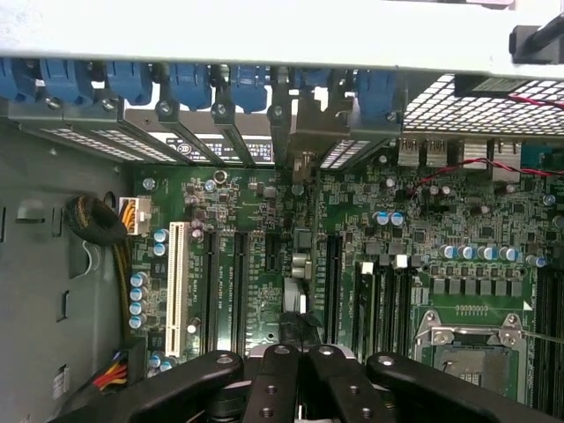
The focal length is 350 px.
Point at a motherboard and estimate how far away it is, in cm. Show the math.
Pixel: (406, 266)
Edges: (134, 258), (539, 289)
Size in the image = sqrt((539 - 134)^2 + (289 - 258)^2) = 406 px
True size: about 27.4 cm
Distance = focal length * true size / size in the image = 350 * 27.4 / 406 = 23.6 cm
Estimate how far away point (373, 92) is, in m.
0.11
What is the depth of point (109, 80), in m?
0.11
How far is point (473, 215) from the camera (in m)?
0.23
